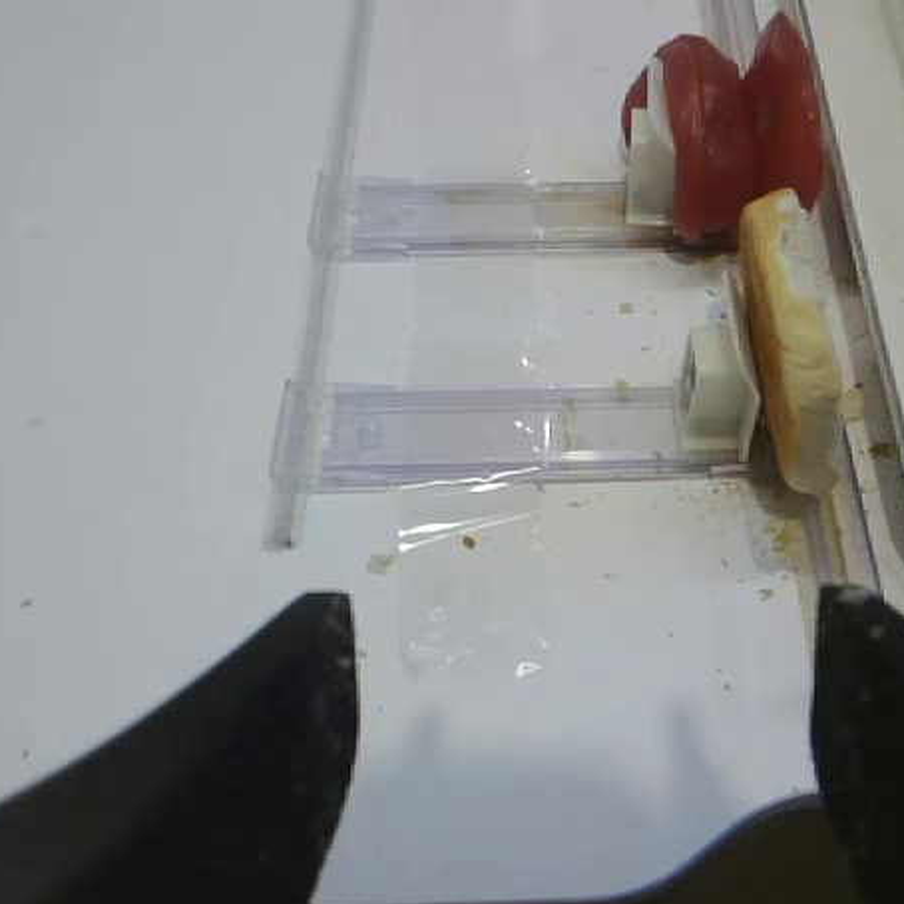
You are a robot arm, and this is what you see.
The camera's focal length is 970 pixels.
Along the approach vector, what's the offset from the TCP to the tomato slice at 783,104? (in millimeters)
About 255 mm along the axis.
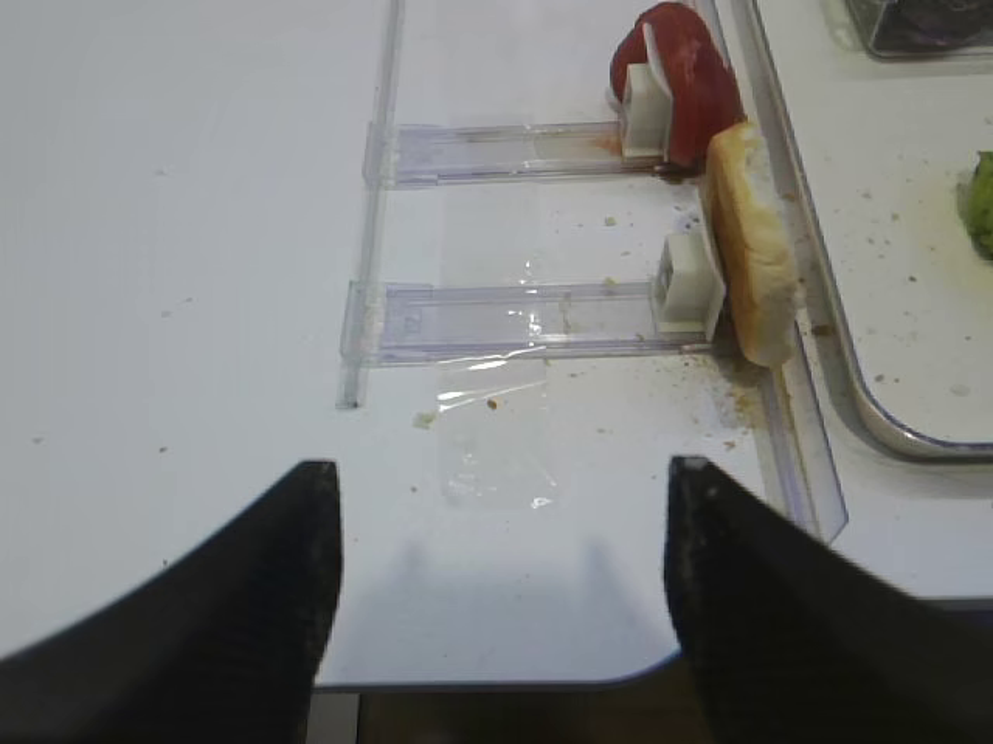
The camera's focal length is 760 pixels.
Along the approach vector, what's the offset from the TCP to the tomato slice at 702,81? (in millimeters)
About 243 mm along the axis.
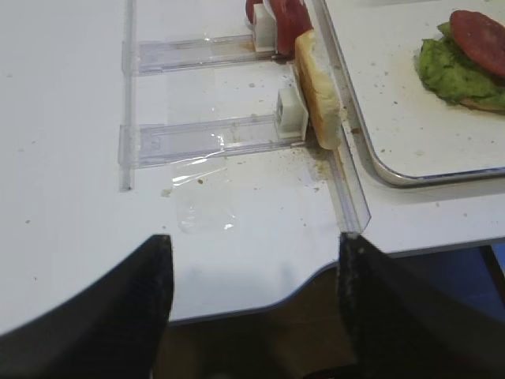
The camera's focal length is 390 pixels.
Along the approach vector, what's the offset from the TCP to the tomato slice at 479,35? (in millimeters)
About 246 mm along the axis.
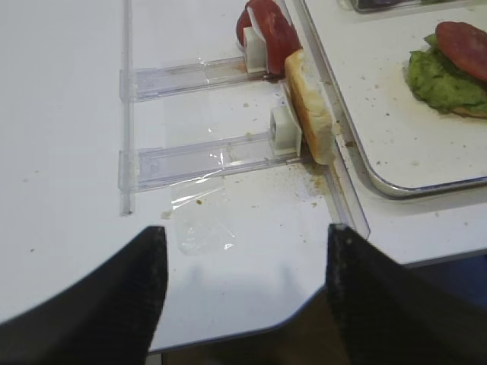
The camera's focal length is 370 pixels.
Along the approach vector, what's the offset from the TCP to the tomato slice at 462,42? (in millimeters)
About 239 mm along the axis.
